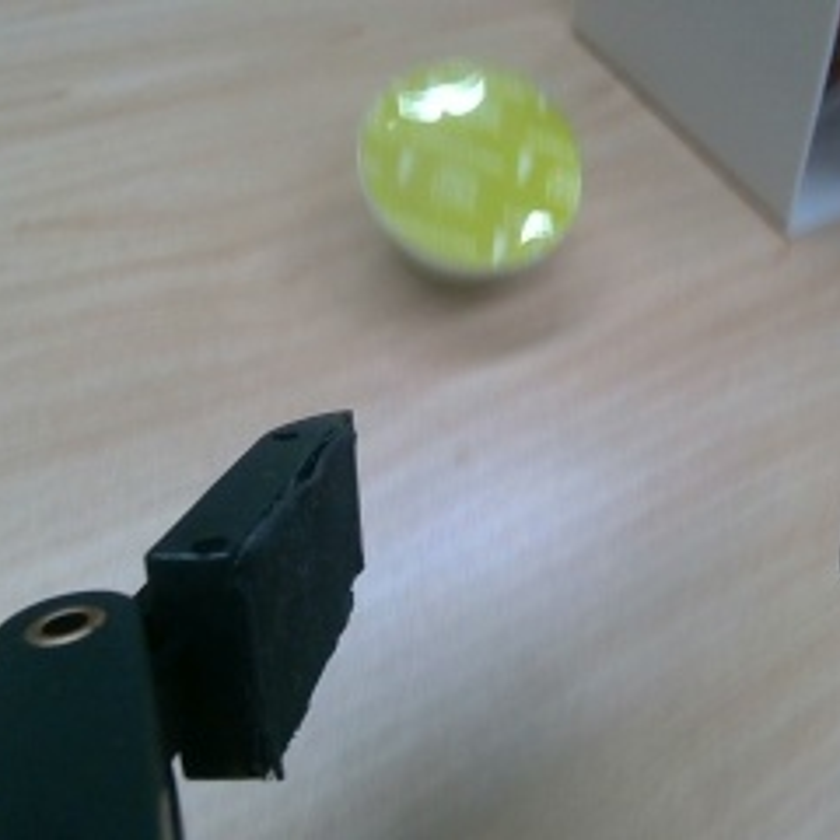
Prompt: Looking at the yellow lid located at (470, 148), how wide is it? Report lengths in cm. Roughly is fine. Just the number.
Response: 6

Prompt: Estimate depth: the yellow lid located at (470, 148). Report lengths in cm. Roughly is fine. Just the number.
Response: 18

